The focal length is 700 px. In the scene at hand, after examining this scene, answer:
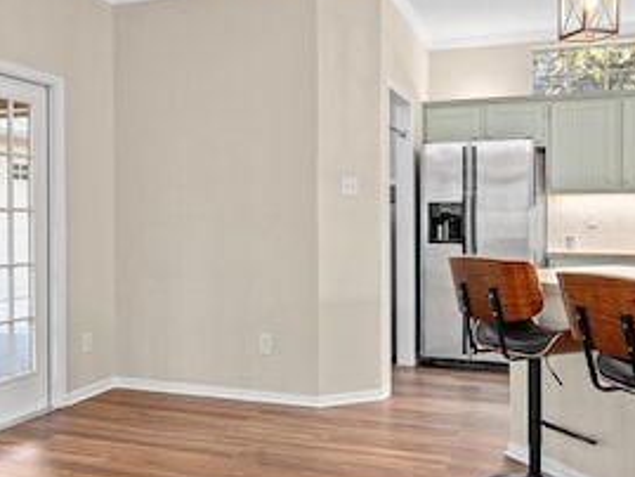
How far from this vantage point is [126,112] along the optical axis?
189 inches

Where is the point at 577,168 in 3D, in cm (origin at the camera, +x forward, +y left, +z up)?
(575, -212, 58)

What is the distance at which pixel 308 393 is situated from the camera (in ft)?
14.7

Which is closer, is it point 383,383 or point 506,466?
point 506,466

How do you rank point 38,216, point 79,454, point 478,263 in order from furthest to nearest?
point 38,216
point 79,454
point 478,263

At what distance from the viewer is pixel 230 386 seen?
4.63m

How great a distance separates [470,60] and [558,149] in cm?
120

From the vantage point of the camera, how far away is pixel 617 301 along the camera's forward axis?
2.15 meters

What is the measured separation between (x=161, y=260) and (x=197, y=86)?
121 centimetres

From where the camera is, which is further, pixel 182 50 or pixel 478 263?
pixel 182 50

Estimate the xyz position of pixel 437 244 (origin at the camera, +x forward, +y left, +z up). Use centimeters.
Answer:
(556, -95, -4)

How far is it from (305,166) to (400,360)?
2003 millimetres

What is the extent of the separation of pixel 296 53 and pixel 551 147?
2.53m

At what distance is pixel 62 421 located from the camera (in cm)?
409

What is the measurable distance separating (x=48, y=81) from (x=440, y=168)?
9.75 ft

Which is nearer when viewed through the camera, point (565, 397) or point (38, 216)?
point (565, 397)

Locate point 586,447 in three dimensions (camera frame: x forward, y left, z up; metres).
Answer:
(3.13, -1.18, -0.92)

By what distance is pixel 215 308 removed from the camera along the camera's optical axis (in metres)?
4.63

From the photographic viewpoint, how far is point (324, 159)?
443 cm

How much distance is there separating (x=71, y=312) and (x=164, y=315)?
603mm

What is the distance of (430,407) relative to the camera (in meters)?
4.41

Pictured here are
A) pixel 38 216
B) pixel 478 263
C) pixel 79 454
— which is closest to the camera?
pixel 478 263

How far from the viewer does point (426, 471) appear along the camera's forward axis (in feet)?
10.9
